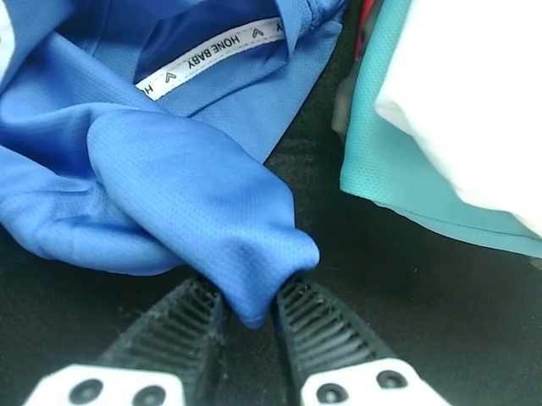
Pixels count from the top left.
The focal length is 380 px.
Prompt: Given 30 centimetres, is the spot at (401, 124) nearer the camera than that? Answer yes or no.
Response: Yes.

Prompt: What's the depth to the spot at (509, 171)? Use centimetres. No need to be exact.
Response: Around 12 centimetres.

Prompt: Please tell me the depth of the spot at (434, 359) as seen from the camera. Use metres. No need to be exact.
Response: Around 0.20 metres.

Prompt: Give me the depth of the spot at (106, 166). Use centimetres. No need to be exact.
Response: Around 11 centimetres.

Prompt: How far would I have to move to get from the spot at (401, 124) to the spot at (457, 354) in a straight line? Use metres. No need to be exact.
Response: Around 0.15 metres.

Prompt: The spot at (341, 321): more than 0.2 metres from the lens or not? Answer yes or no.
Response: No.

